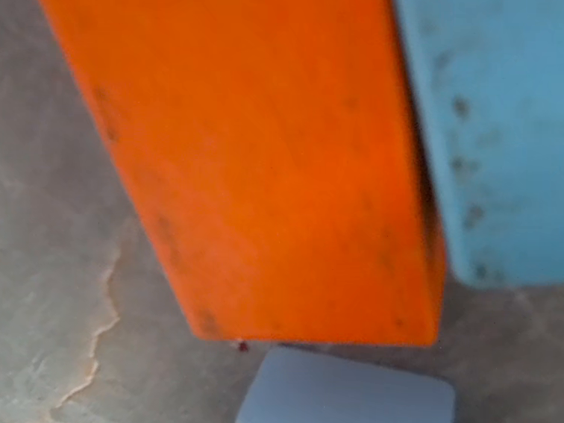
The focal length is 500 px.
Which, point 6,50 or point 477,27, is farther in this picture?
point 6,50

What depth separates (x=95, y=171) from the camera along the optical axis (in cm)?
7.0

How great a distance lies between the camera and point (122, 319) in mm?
84

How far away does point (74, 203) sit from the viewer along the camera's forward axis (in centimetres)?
7.4

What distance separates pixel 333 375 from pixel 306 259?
0.031 metres

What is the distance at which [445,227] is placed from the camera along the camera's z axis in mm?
41

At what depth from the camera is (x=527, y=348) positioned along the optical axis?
5.8cm

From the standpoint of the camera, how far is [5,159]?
7.4cm

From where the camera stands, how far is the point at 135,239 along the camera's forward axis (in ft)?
0.241

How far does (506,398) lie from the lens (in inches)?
2.50

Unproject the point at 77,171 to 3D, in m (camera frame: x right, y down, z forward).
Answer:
(-0.026, -0.005, 0.071)

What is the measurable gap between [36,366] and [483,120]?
0.322 ft

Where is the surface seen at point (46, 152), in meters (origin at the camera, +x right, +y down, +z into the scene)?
(-0.030, -0.007, 0.071)

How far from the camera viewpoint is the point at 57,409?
0.109m

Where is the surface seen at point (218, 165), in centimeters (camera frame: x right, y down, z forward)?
(-0.5, -0.4, 4.6)

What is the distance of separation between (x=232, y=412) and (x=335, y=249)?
0.178 feet

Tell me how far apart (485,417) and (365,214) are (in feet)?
0.141

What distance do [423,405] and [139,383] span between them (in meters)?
0.053

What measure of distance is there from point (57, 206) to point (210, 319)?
0.107 feet
